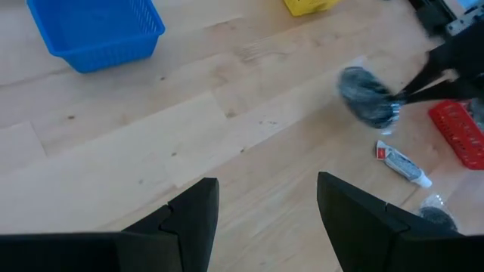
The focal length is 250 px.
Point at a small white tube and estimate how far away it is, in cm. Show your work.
Position in the image: (398, 162)
Endpoints: (377, 147), (431, 184)
Size in pixels = sqrt((431 - 377)^2 + (184 - 147)^2) = 65 px
Physical size: about 10.0 cm
Depth = focal length * physical size / size in pixels = 250 * 10.0 / 65 = 38.5 cm
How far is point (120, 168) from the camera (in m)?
0.27
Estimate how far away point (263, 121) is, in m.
0.34
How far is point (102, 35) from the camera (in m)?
0.31
